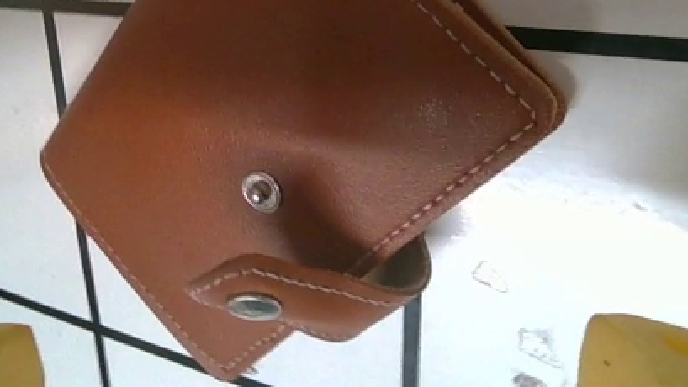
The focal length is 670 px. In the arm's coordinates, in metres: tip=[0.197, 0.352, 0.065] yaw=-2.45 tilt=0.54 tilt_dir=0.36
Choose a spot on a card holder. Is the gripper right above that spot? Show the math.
Card holder: at (303, 91)
Going straight down, the gripper lands at: (369, 285)
Error right in the picture: about -0.017 m
Error up in the picture: about 0.030 m
Picture right, in the arm's axes = (cos(yaw), sin(yaw)) = (cos(-2.45), sin(-2.45)) = (-0.770, -0.638)
Picture up, in the arm's axes = (-sin(yaw), cos(yaw)) = (0.638, -0.770)
Move = error right * picture right + error up * picture up = -0.017 * (-0.770, -0.638) + 0.030 * (0.638, -0.770) = (0.032, -0.012) m
Goal = tip + move = (0.197, 0.352) + (0.032, -0.012) = (0.229, 0.340) m
Length of the move = sqrt(0.032^2 + (-0.012)^2) = 0.034 m
Lined up (within 0.02 m)? 0.034 >= 0.02, so no
